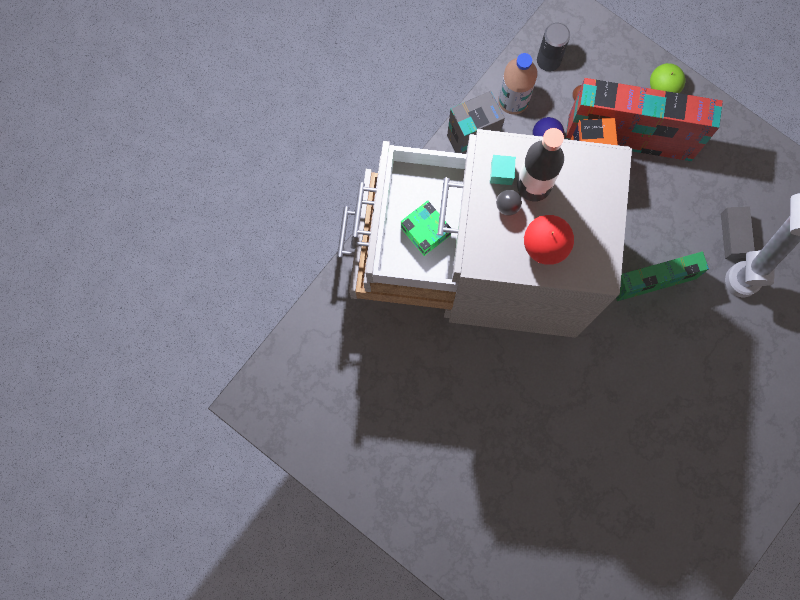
Query: How much distance lies between the bottle seen at (541,166) and the box seen at (649,117), point to point, in m? Leave out the unit.
Result: 0.53
Query: At what distance from the camera does the box seen at (649,117) appear, in m? Leave out the unit.
Result: 2.10
Query: Depth order question: does the bottle seen at (541,166) come after point (545,546) going away from the camera? Write 1 for yes and 0 for no.
Result: 0
Query: Which is the closer of the two, point (91,485) or the block seen at (502,169)?
Result: block seen at (502,169)
Query: Between point (545,546) and the block seen at (502,169), what's the distance, in m? Leave out the unit.
Result: 0.79
Query: Which one is closer to the lens, point (175,274) or point (343,368), in this image?
Result: point (343,368)
